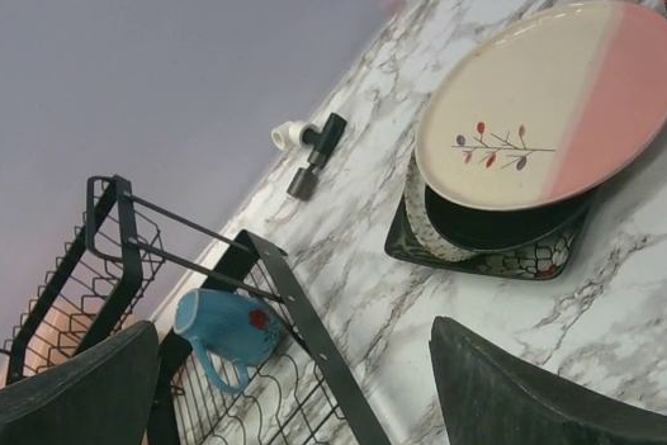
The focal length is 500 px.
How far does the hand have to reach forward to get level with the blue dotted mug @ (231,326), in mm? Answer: 227
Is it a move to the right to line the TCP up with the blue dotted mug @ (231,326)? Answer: No.
